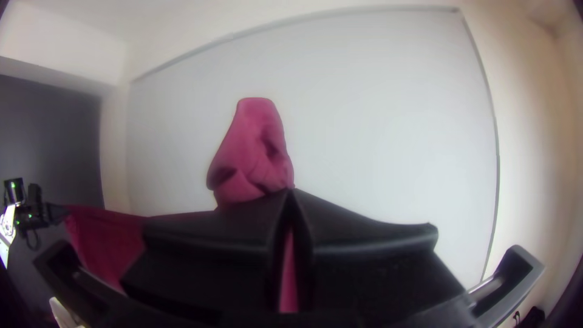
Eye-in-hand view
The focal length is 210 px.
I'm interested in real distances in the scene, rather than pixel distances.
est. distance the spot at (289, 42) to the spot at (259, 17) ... 104mm
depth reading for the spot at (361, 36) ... 344mm
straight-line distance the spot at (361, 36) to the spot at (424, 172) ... 269mm
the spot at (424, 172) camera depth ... 298mm
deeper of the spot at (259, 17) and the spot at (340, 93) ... the spot at (259, 17)
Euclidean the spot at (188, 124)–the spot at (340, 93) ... 303mm
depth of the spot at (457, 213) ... 273mm
